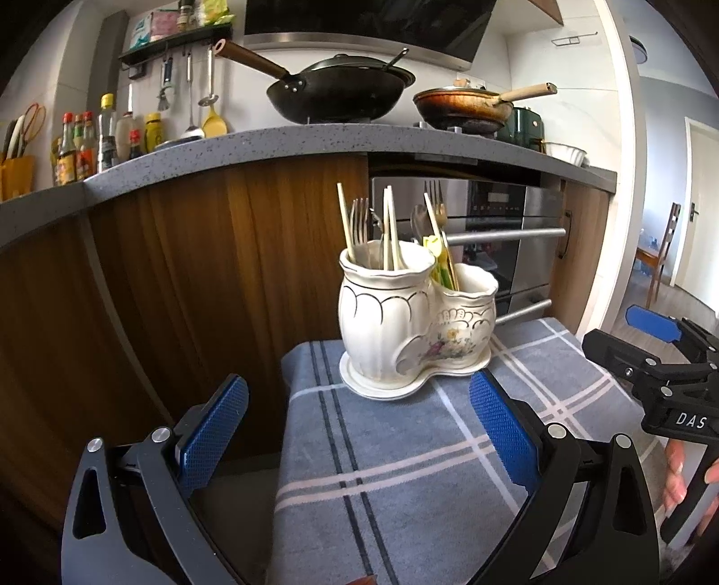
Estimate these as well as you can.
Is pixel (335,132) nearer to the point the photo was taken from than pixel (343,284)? no
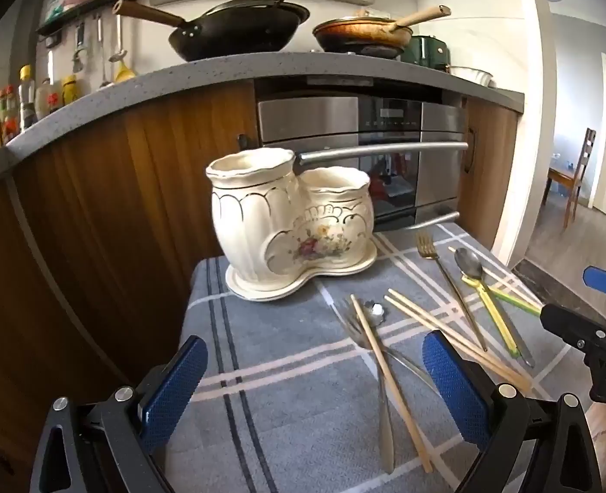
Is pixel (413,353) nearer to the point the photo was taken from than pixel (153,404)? no
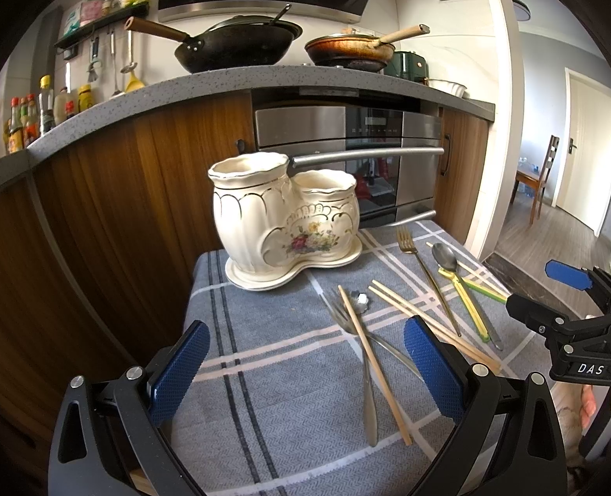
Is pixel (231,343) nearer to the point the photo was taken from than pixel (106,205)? yes
